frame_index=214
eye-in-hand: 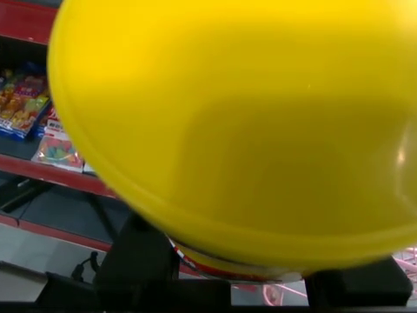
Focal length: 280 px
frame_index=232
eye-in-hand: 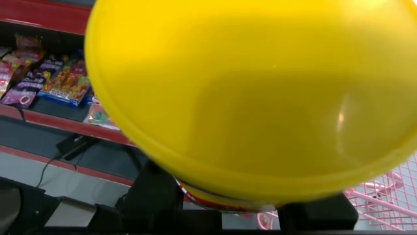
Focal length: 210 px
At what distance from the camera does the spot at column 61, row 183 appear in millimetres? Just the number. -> 1074
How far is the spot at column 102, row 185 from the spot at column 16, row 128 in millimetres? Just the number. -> 572
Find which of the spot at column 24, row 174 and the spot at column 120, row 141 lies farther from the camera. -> spot at column 24, row 174
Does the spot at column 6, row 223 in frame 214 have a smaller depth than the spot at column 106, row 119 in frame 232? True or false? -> False.
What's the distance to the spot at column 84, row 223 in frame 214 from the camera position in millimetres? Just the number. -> 1028
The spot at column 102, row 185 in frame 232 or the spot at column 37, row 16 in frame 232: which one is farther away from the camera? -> spot at column 102, row 185 in frame 232
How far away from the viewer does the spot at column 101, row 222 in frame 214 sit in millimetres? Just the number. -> 1028
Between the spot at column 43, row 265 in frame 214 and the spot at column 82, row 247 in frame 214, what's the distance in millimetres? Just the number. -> 142
